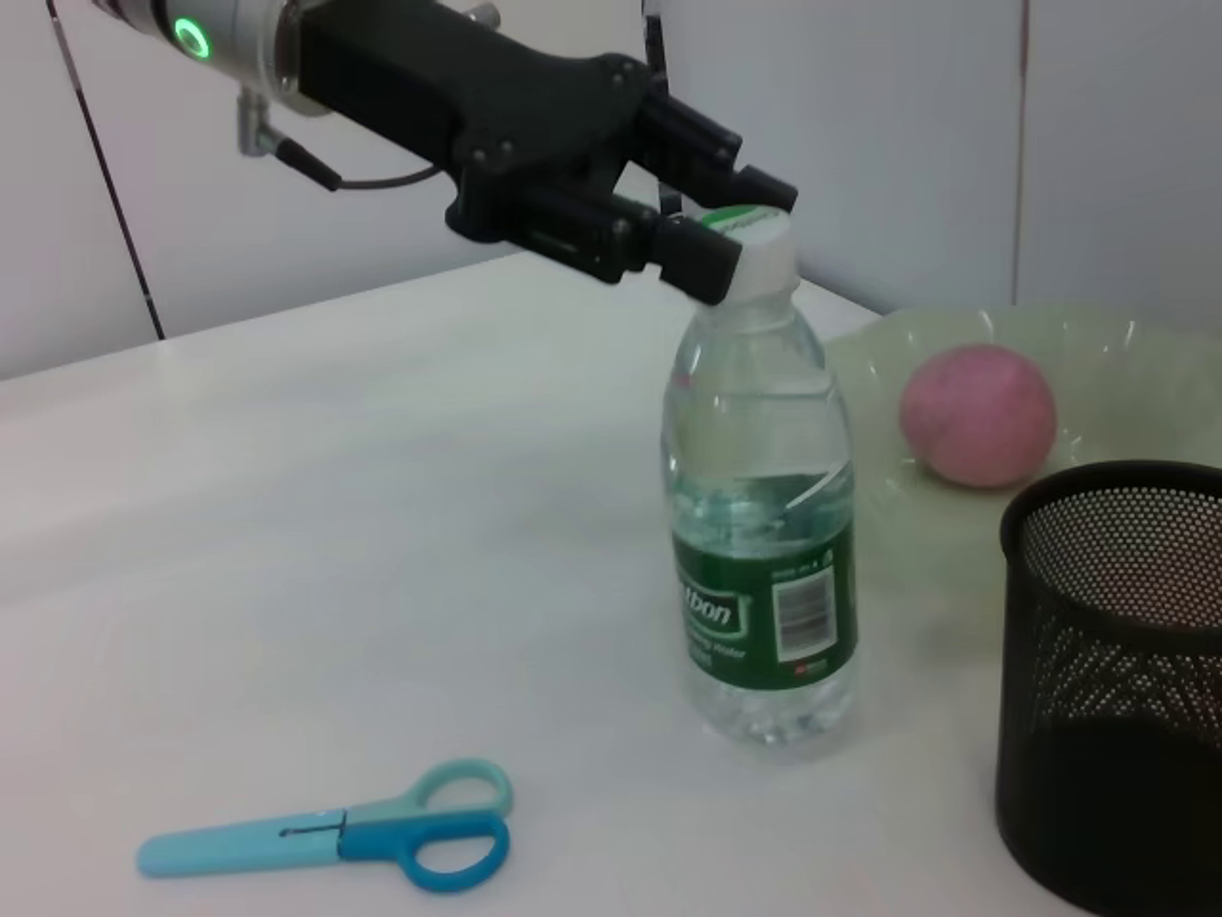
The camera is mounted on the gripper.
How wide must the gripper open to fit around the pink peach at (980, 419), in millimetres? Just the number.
66
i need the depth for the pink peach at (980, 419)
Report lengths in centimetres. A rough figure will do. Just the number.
50
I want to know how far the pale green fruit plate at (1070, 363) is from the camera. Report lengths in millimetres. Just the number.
547
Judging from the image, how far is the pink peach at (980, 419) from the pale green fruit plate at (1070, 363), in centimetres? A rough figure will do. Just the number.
8
